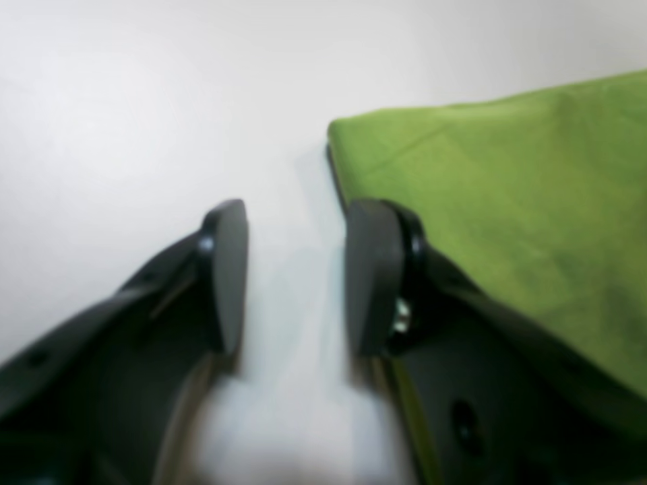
Of the surface at (30, 195) and the surface at (546, 210), which is a longer way from the camera? Use a full sentence.
Of the two, the surface at (30, 195) and the surface at (546, 210), the farther is the surface at (546, 210).
What's the camera depth reading for the surface at (28, 99)? Use a full sentence.
The surface at (28, 99) lies at roughly 10.1 cm from the camera.
How far does the camera sit from the surface at (543, 304)? Use a full sentence.
Looking through the camera, the surface at (543, 304) is about 12.4 cm away.
Would you say the surface at (264, 382) sits under 7 cm away from the camera?
No
From the camera, how far is the surface at (273, 415)? Use a full sentence.
From the viewpoint of this photo, the surface at (273, 415) is 11.1 cm away.
Checking: how far is the surface at (27, 243) from my camera right now? Use a full sentence.
The distance from the camera to the surface at (27, 243) is 9.6 cm.
